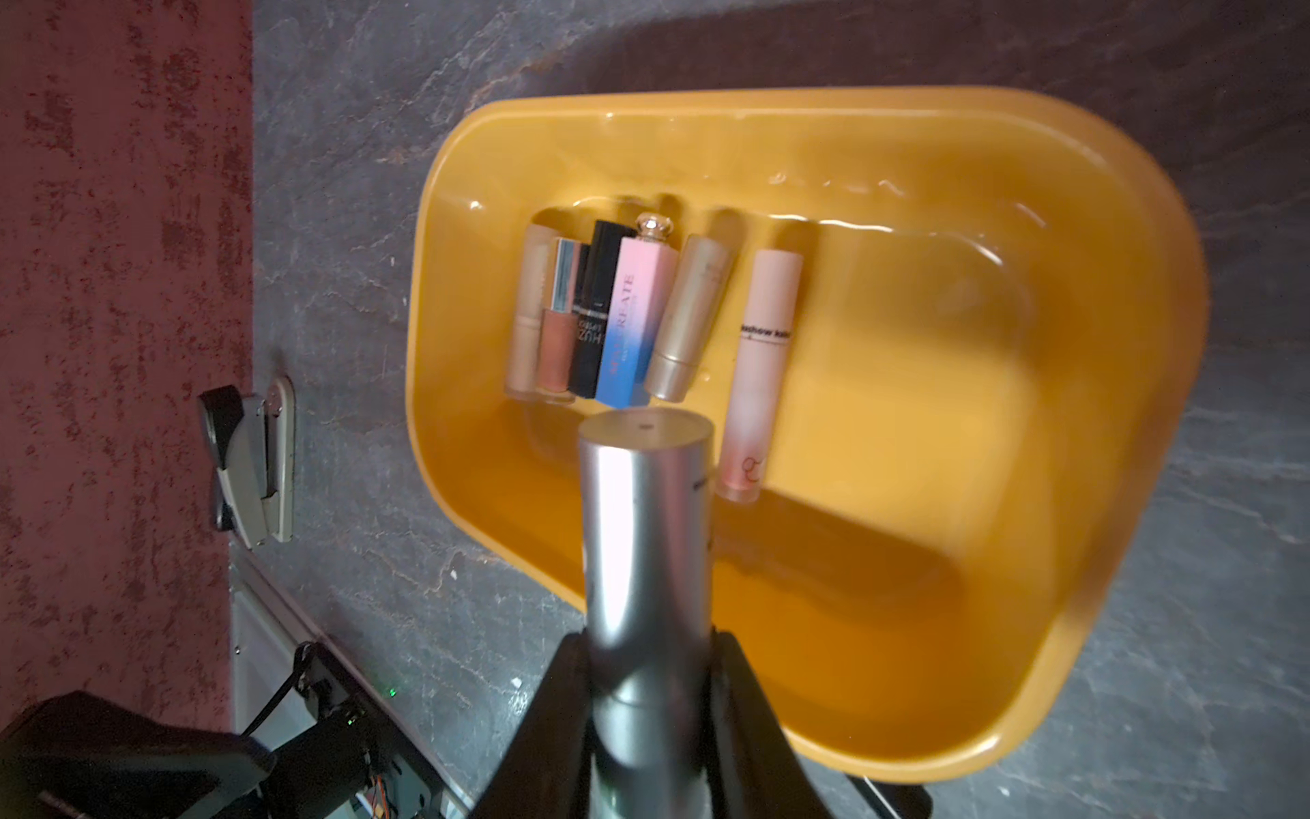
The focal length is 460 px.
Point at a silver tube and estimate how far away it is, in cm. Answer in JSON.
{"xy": [643, 450], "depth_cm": 6.9}
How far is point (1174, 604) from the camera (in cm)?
13.7
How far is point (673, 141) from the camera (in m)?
0.151
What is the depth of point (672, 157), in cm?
16.6
